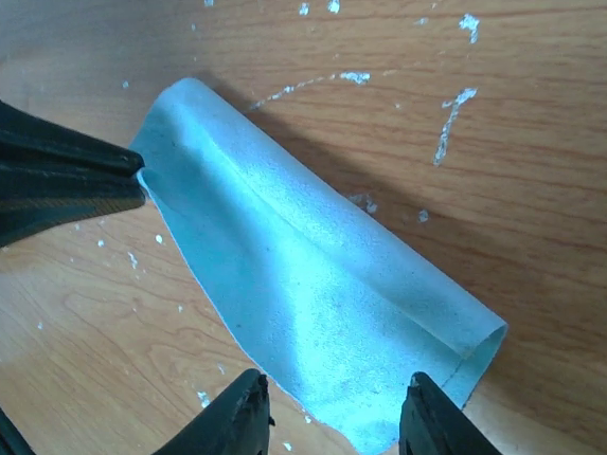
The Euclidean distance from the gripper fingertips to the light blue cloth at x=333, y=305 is 3.5 centimeters.
